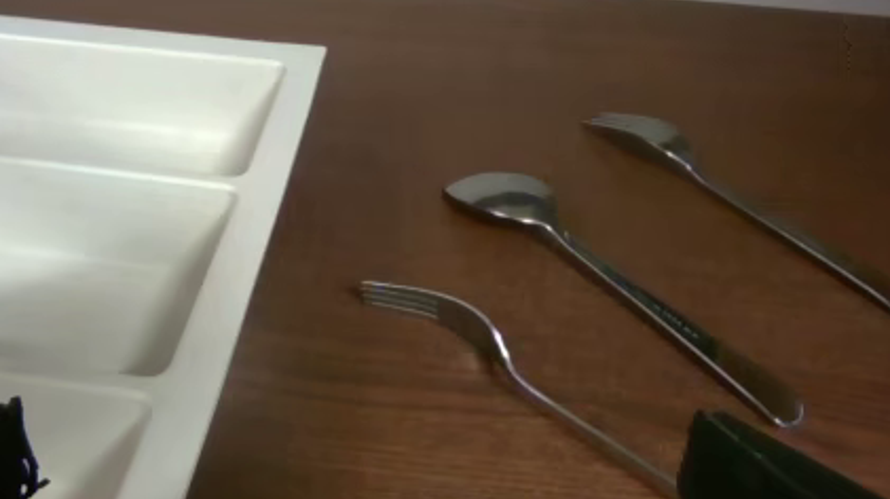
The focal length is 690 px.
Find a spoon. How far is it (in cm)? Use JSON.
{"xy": [512, 199], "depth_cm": 35.1}
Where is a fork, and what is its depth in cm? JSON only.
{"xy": [647, 136], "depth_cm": 39.9}
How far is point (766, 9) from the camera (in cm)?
57.4
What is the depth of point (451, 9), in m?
0.55
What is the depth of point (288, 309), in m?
0.31
